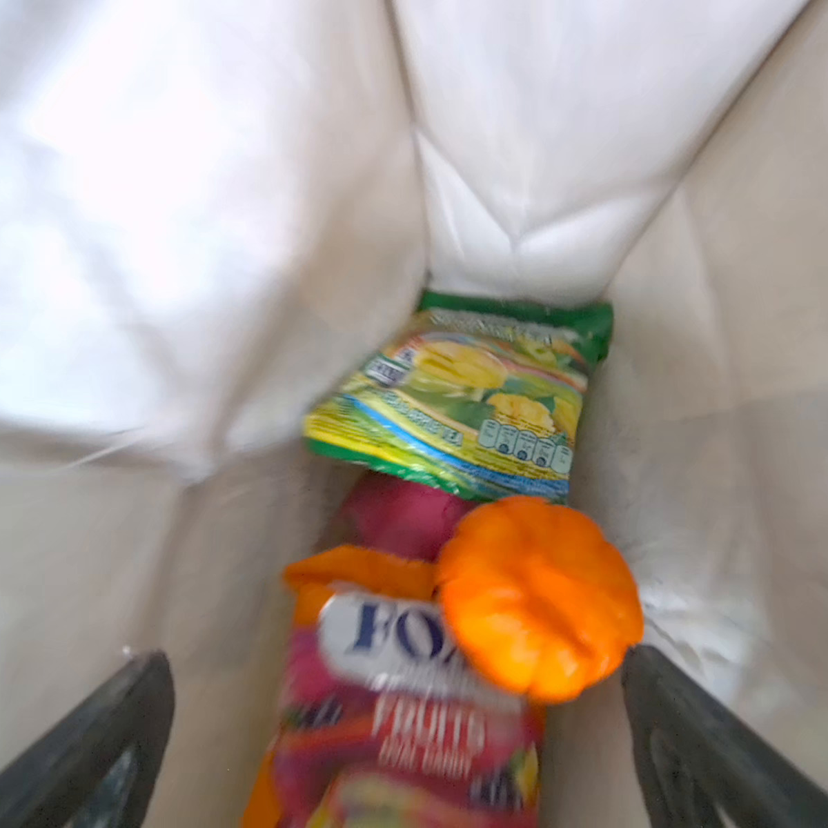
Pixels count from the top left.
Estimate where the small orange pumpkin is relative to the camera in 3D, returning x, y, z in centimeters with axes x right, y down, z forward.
(4.8, 5.7, 15.8)
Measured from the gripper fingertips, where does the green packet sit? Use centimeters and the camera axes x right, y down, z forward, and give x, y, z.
(2.8, -5.0, 12.1)
